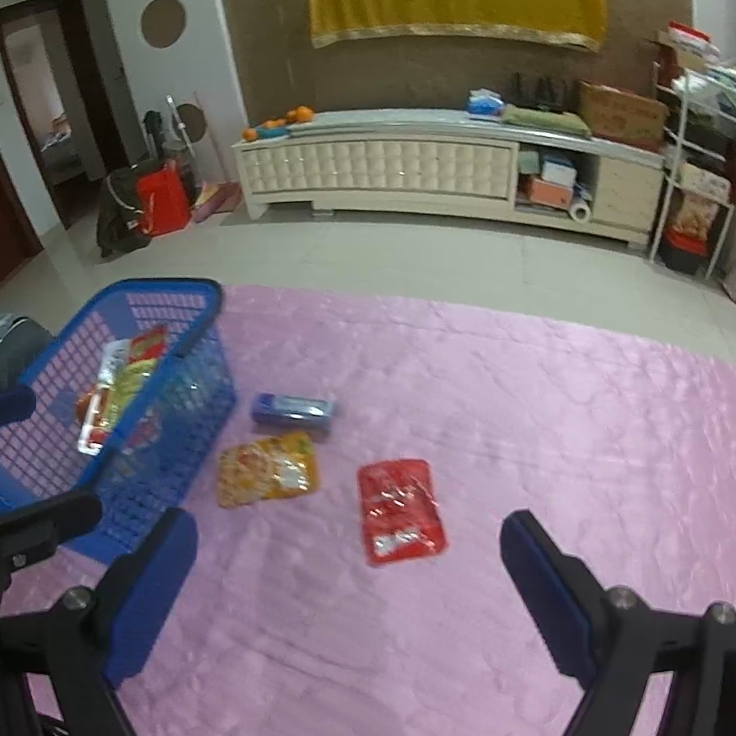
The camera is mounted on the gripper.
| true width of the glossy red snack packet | 5.3 centimeters. |
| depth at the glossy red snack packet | 28.3 centimeters. |
